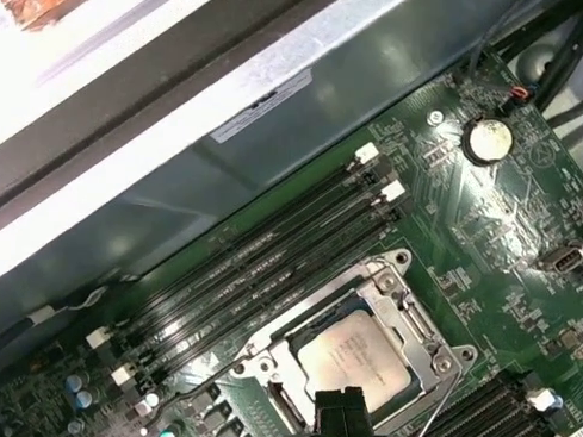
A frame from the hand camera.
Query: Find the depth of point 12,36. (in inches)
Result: Around 10.4 in.
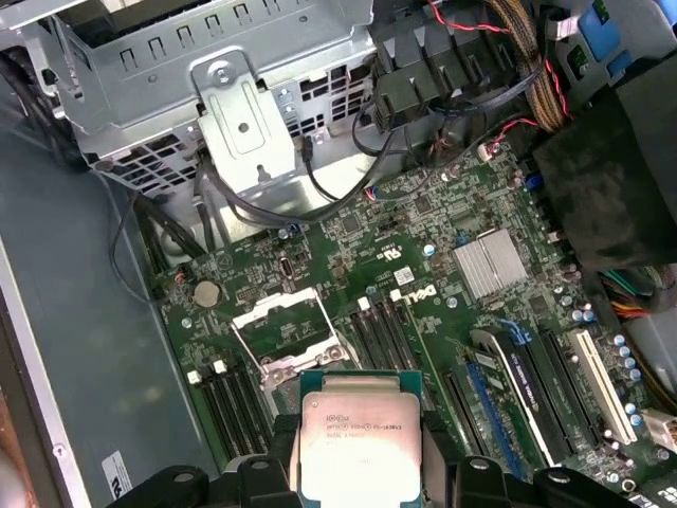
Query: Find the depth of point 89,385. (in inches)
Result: Around 8.2 in.
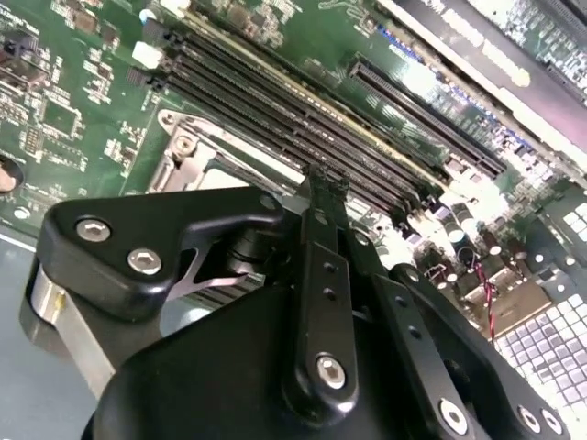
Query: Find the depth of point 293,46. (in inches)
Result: Around 5.9 in.
